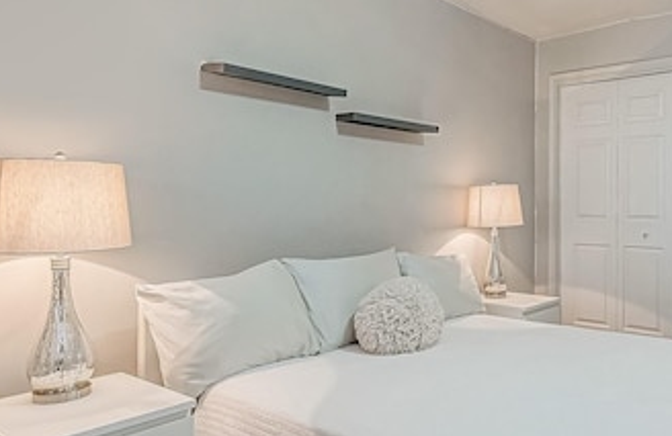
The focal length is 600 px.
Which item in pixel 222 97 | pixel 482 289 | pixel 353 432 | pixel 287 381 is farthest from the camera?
pixel 482 289

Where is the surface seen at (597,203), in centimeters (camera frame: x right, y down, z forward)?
(195, -10, 419)

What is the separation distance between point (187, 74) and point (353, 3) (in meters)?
1.07

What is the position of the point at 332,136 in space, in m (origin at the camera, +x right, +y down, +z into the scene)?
(0.00, -0.42, 3.07)

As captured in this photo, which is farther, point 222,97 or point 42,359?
point 222,97

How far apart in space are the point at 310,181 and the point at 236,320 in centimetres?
94

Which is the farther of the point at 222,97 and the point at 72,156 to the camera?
the point at 222,97

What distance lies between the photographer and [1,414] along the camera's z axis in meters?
1.86

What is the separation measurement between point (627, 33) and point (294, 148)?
2.68m

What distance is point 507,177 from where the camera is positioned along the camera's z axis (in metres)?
4.25

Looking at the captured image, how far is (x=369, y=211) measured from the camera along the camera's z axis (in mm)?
3275

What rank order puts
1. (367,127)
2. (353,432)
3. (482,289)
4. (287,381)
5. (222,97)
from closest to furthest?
(353,432)
(287,381)
(222,97)
(367,127)
(482,289)

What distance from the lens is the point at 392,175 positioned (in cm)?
338

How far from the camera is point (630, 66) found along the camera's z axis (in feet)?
12.9

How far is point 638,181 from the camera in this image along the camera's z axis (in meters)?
3.95

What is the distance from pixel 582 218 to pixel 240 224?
9.03ft

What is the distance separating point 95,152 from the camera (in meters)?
2.30

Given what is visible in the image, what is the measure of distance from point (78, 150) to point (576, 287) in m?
3.49

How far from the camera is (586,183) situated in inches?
167

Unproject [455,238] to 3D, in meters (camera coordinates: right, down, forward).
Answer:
(0.79, 0.13, 3.79)

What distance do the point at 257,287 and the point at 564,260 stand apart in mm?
2870

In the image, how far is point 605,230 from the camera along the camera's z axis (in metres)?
4.15

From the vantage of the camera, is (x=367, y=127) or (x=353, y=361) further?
(x=367, y=127)
